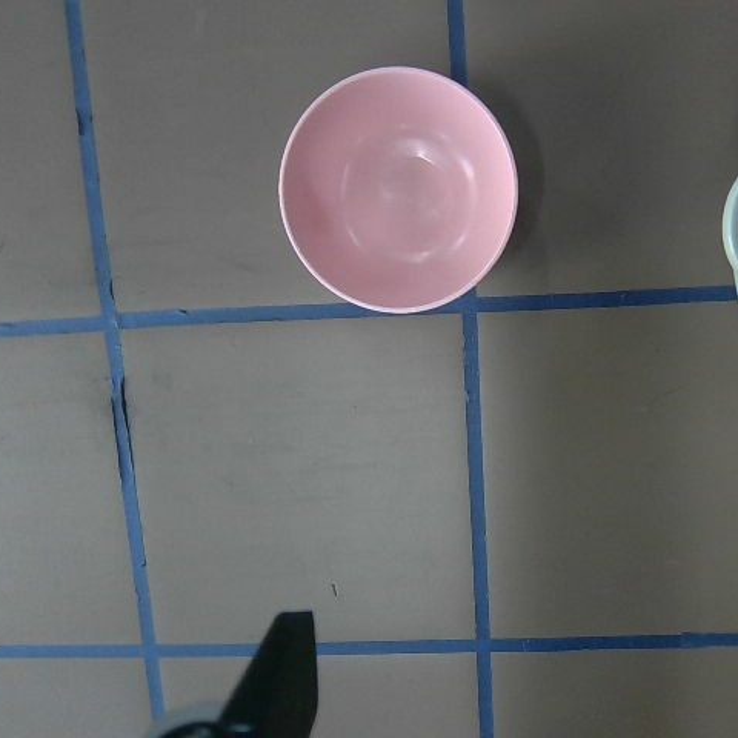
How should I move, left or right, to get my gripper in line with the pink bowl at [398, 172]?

Left

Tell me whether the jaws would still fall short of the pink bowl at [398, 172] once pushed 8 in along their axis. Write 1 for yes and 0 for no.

1

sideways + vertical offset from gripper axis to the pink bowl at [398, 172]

Left by 2.3 in, then up by 5.9 in

